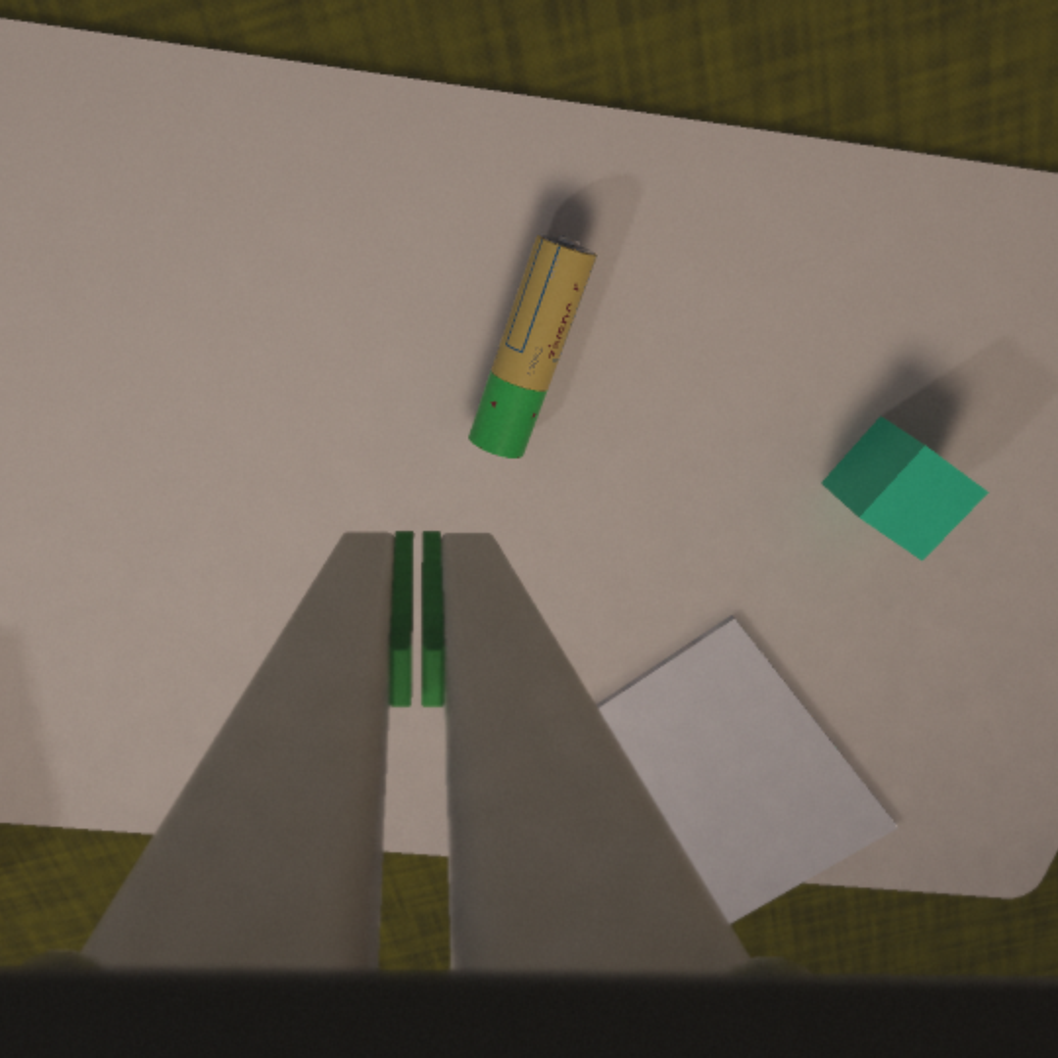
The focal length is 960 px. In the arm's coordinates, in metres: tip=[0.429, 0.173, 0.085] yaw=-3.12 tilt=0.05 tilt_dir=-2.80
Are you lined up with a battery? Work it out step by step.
Battery: pixel (531, 345)
Spot straight below the gripper: (397, 332)
Offset right in the image ≈ 0.030 m
Offset up in the image ≈ 0.000 m
Image right, in the arm's axes = (cos(yaw), sin(yaw)) = (cos(-3.12), sin(-3.12)) = (-1.000, -0.022)
Image up, in the arm's axes = (-sin(yaw), cos(yaw)) = (0.022, -1.000)
Move = offset right · image right + offset up · image up = 0.030 · (-1.000, -0.022) + 0.000 · (0.022, -1.000) = (-0.030, -0.001) m
Target = tip + move = (0.429, 0.173) + (-0.030, -0.001) = (0.399, 0.172) m
Length of the move = √((-0.030)² + (-0.001)²) = 0.030 m
Lined up (within 0.02 m)? 0.030 ≥ 0.02, so no
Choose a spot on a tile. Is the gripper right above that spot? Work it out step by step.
Tile: pixel (741, 770)
Spot straight below the gripper: (397, 332)
Offset right in the image ≈ 0.102 m
Offset up in the image ≈ -0.131 m
Image right, in the arm's axes = (cos(yaw), sin(yaw)) = (cos(-3.12), sin(-3.12)) = (-1.000, -0.022)
Image up, in the arm's axes = (-sin(yaw), cos(yaw)) = (0.022, -1.000)
Move = offset right · image right + offset up · image up = 0.102 · (-1.000, -0.022) + (-0.131) · (0.022, -1.000) = (-0.105, 0.129) m
Target = tip + move = (0.429, 0.173) + (-0.105, 0.129) = (0.324, 0.302) m
Length of the move = √((-0.105)² + 0.129²) = 0.166 m
Lined up (within 0.02 m)? 0.166 ≥ 0.02, so no
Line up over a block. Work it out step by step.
Block: pixel (904, 488)
Spot straight below the gripper: (397, 332)
Offset right in the image ≈ 0.119 m
Offset up in the image ≈ -0.033 m
Image right, in the arm's axes = (cos(yaw), sin(yaw)) = (cos(-3.12), sin(-3.12)) = (-1.000, -0.022)
Image up, in the arm's axes = (-sin(yaw), cos(yaw)) = (0.022, -1.000)
Move = offset right · image right + offset up · image up = 0.119 · (-1.000, -0.022) + (-0.033) · (0.022, -1.000) = (-0.120, 0.030) m
Target = tip + move = (0.429, 0.173) + (-0.120, 0.030) = (0.309, 0.203) m
Length of the move = √((-0.120)² + 0.030²) = 0.124 m
Already lined up (within 0.02 m)? 0.124 ≥ 0.02, so no
